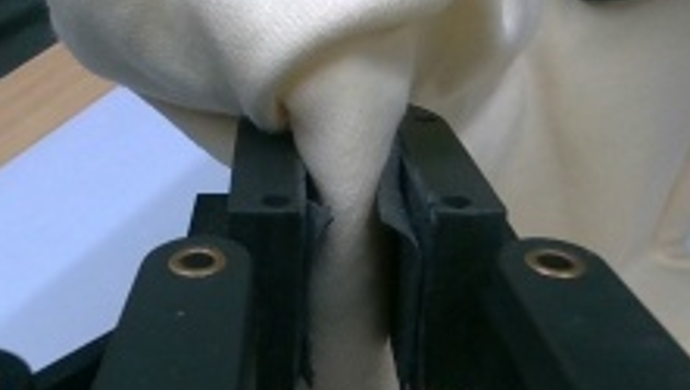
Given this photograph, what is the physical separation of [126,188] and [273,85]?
0.209 meters

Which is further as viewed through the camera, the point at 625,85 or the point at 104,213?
the point at 104,213

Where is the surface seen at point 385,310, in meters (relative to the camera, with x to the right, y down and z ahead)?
(0.005, 0.016, 0.095)

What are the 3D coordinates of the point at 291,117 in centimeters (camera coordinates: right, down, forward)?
(-0.8, -1.1, 9.7)

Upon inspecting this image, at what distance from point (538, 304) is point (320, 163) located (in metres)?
0.038

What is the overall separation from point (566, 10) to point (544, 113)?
21 mm

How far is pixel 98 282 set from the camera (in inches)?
9.80

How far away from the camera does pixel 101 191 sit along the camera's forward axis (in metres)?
0.282

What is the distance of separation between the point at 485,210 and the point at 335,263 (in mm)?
23

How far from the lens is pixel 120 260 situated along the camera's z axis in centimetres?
25.6

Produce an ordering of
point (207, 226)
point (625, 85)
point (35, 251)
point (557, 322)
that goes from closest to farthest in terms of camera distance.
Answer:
point (557, 322), point (207, 226), point (625, 85), point (35, 251)

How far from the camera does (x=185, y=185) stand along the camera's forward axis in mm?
280

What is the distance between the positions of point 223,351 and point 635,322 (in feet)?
0.129

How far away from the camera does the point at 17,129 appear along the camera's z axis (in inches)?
13.71

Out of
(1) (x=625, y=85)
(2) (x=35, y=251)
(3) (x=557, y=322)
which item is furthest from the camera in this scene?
(2) (x=35, y=251)

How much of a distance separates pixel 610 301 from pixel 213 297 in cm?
4.0

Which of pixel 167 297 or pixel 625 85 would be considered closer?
pixel 167 297

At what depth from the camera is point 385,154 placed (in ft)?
0.321

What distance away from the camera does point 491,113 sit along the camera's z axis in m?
0.130

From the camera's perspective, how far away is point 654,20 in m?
0.144

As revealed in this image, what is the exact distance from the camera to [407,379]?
0.089 m

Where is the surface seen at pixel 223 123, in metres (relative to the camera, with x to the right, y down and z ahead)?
(-0.020, -0.012, 0.108)

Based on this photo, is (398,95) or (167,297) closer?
(167,297)
